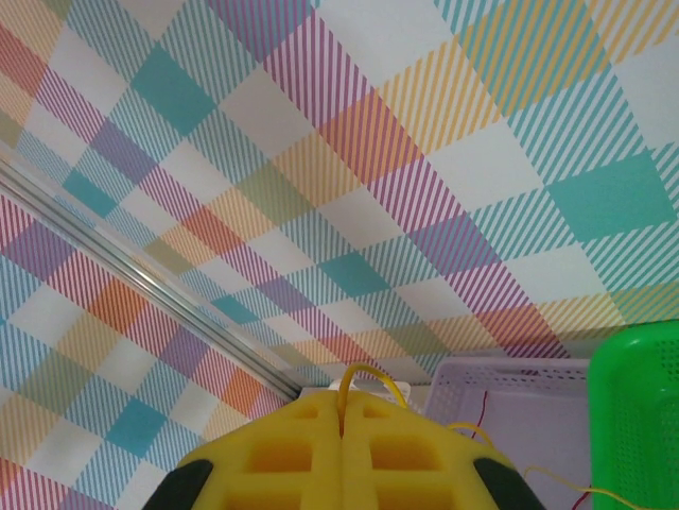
1. I want to know how far point 204,238 is from the camera. (Unit: millimeters)
714 millimeters
2. distance from camera to point 103,136? (Unit: millimeters)
602 millimeters
3. Which of point 396,187 and point 379,43 is the camera farther from?
Point 396,187
4. Estimate the camera's range to point 587,438. (Unit: millimeters)
548 millimeters
